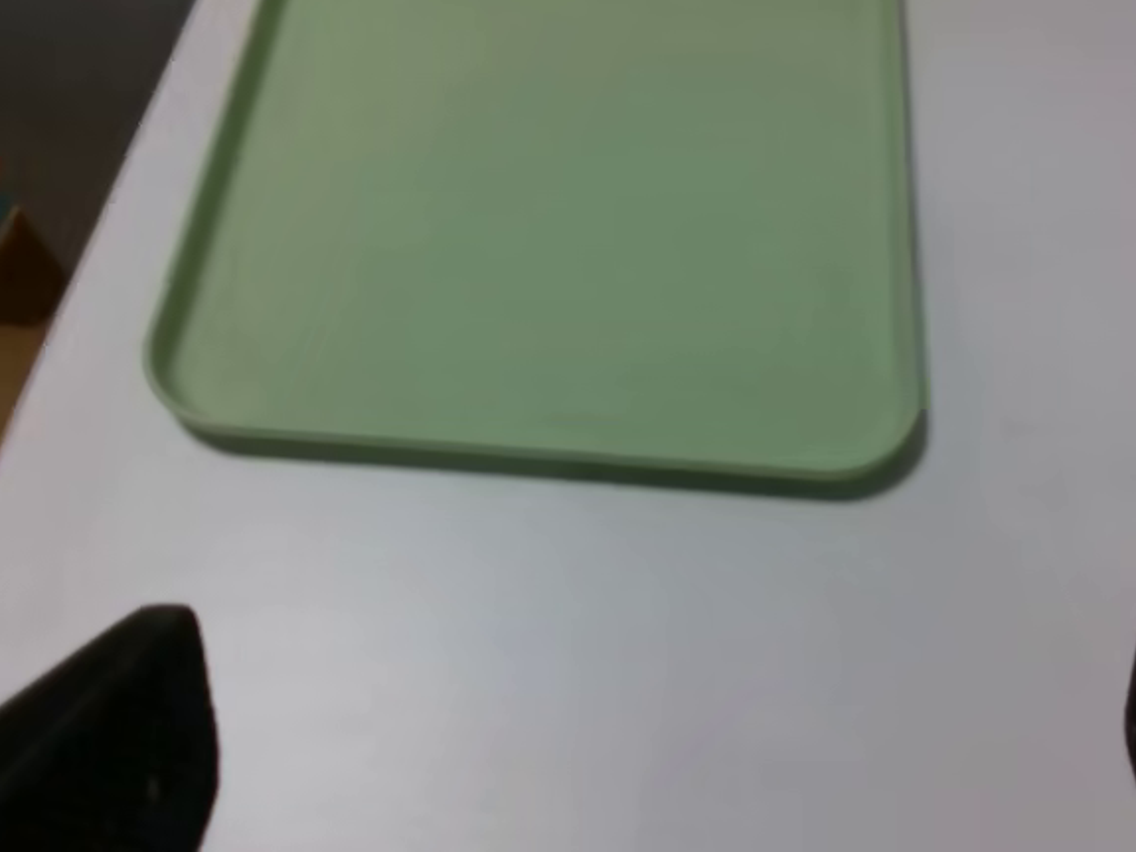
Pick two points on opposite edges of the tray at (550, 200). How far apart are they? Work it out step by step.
Actual size ≈ 26.5 cm
Opposite edges: (200, 191), (907, 191)
Size in the image = 907 - 200 = 707 px
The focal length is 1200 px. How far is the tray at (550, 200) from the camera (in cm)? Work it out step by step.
Distance = focal length × actual size / size in the image = 1200 × 26.5 / 707 = 45.0 cm
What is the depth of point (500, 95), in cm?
48.7
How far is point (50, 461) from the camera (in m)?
0.402
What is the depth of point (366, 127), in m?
0.478
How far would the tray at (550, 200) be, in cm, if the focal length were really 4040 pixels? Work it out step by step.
Distance = focal length × actual size / size in the image = 4040 × 26.5 / 707 = 151.4 cm
